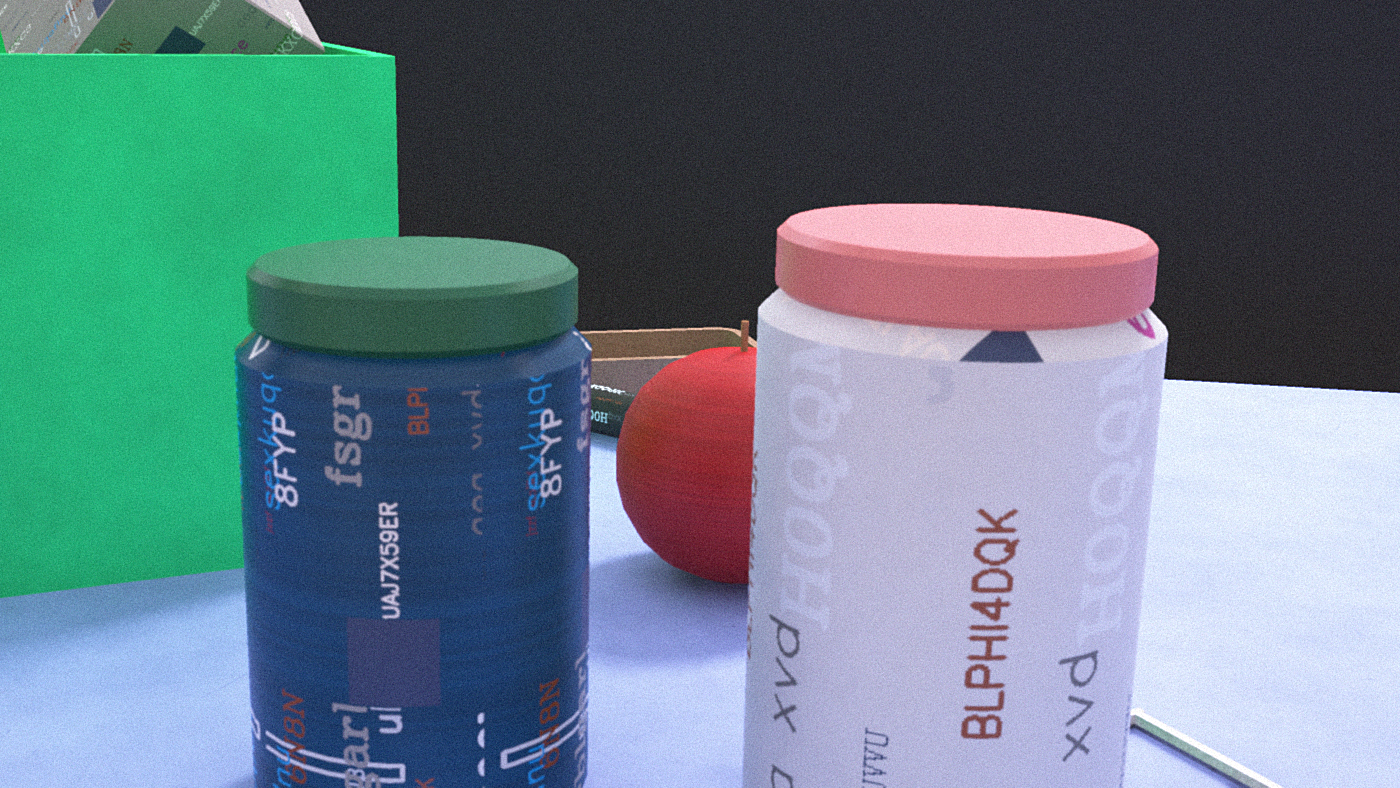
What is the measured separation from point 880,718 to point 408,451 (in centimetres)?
11.3

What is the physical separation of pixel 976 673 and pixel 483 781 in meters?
0.113

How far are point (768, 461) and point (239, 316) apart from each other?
24.6cm

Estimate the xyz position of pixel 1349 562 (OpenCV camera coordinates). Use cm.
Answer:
(23.3, 6.0, 58.5)

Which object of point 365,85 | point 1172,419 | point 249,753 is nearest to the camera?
point 249,753

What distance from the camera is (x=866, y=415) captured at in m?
0.328

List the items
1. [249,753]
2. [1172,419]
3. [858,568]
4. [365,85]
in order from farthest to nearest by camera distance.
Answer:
[1172,419], [365,85], [249,753], [858,568]

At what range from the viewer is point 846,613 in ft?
1.115

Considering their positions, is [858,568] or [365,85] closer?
[858,568]

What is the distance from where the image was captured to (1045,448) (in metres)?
0.324

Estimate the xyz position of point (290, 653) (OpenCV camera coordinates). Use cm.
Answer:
(-9.0, 5.7, 35.9)

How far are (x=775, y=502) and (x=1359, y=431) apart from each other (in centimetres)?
50.4

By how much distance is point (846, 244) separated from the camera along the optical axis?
330 millimetres

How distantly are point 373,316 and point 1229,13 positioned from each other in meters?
0.763

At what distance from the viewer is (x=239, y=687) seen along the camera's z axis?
18.10 inches

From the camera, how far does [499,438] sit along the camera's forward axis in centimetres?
34.7

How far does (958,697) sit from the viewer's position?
336 mm

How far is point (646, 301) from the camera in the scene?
1.061 metres

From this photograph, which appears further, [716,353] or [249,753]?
[716,353]

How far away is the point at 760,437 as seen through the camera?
1.176 ft

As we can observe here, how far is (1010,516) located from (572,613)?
10.7cm

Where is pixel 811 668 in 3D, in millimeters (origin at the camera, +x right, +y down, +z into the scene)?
(24, 59, 349)

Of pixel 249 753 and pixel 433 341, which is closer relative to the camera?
pixel 433 341
